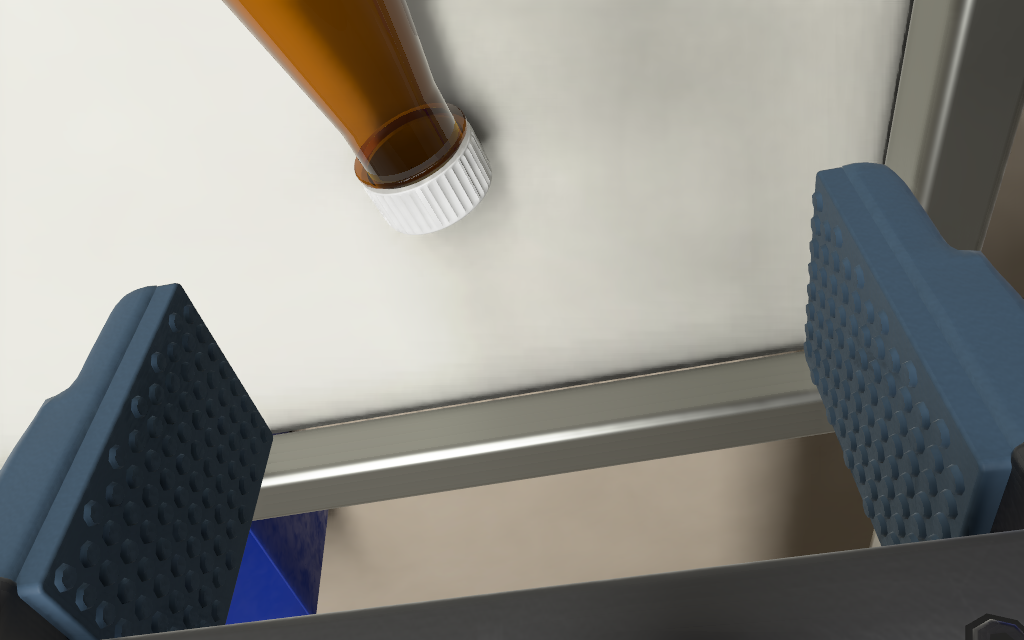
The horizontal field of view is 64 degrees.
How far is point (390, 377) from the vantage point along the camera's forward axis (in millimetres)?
309

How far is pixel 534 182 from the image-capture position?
25.4 centimetres

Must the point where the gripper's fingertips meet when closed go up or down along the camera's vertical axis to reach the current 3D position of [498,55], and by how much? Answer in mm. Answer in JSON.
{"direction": "up", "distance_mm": 73}

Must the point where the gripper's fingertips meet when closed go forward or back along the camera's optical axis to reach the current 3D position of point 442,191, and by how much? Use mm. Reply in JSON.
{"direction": "forward", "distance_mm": 83}

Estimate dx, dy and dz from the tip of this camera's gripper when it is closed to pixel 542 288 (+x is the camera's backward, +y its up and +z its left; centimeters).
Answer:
(-15.2, 1.1, -1.1)

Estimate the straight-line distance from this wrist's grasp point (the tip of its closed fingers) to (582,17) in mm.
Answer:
122

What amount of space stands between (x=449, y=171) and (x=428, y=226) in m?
0.017

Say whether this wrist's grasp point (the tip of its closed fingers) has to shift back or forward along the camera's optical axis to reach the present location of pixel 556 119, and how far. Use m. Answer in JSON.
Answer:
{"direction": "forward", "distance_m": 0.108}

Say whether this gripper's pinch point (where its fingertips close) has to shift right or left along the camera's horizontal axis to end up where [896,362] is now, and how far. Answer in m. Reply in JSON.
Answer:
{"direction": "right", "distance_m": 0.044}

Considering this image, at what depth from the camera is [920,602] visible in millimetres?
60

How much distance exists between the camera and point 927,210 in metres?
0.240

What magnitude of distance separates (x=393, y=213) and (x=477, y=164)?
0.087 feet

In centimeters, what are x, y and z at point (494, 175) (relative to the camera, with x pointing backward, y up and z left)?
(-25.1, 4.5, 0.5)

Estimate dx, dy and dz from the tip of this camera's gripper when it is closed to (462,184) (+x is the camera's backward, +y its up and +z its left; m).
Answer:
(-0.086, 0.036, 0.013)

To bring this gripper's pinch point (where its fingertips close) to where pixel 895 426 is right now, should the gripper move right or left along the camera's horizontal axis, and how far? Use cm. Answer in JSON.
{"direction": "right", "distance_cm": 4.5}

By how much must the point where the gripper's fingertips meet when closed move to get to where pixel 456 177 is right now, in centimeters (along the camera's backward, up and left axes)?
(-8.3, 3.8, 1.4)

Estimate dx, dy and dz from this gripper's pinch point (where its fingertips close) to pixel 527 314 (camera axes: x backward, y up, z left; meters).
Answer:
(-0.160, 0.002, -0.006)

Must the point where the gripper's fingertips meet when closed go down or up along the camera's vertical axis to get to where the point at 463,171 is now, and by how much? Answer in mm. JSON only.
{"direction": "up", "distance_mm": 40}

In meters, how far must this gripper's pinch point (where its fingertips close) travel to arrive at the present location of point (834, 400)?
0.051
